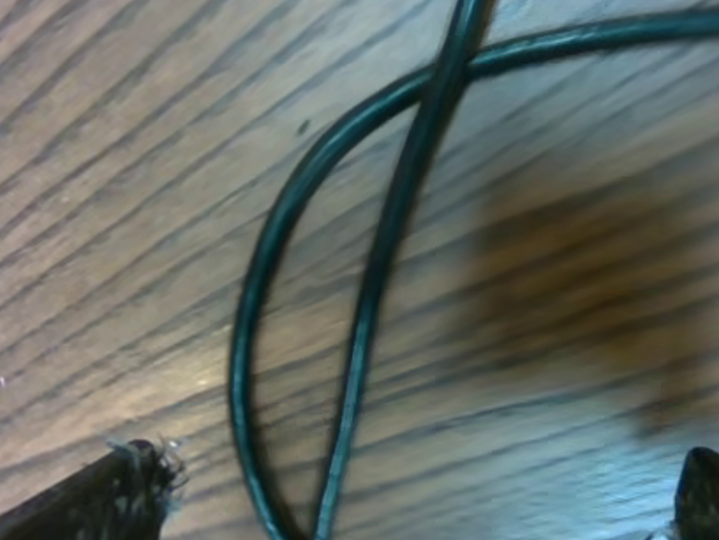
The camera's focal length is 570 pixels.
The spot at (76, 75) appears at a camera distance of 0.13 m.
Measured from the camera, the spot at (473, 131) is 0.11 m away.
The direct distance between the spot at (386, 459) and the spot at (376, 41) works out to 0.09 m.
Measured from the camera, the spot at (386, 459) is 0.13 m away.
The camera is separated from the spot at (67, 50) by 0.13 m.
